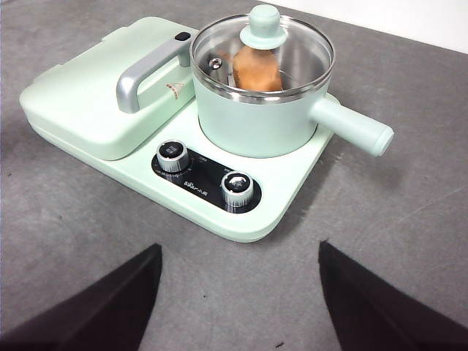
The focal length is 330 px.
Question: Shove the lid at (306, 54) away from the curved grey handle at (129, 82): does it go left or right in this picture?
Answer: right

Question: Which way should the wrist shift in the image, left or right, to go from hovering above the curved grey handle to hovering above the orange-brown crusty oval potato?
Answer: right

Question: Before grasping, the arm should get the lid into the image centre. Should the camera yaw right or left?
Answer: right

